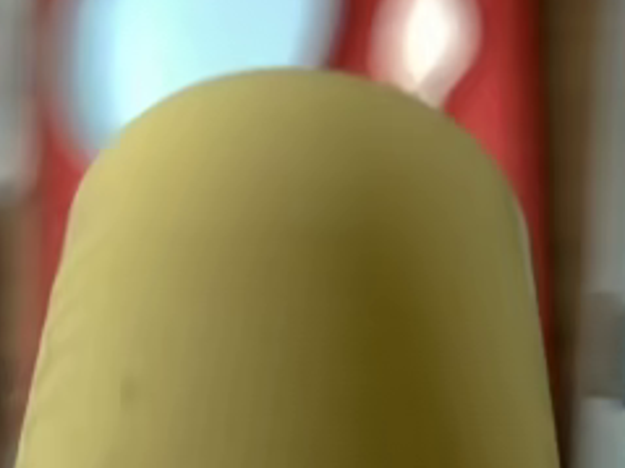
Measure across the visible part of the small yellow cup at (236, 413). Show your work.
Real size ≈ 6.0 cm
Edges: (27, 413), (550, 413)
Size in pixels = 550 − 27 = 523 px
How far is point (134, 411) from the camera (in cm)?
8.5
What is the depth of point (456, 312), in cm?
9.5
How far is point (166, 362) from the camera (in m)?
0.087
